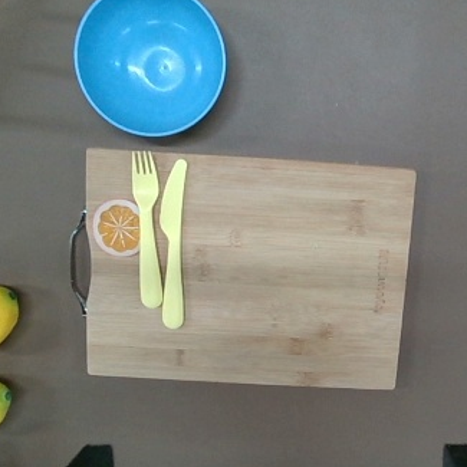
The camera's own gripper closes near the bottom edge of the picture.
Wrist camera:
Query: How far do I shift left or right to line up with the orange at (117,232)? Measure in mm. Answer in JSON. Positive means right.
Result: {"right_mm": -189}
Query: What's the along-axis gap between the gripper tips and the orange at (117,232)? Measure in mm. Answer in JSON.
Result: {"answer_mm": 399}
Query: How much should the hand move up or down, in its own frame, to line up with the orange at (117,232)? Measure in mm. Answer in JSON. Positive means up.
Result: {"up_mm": 42}
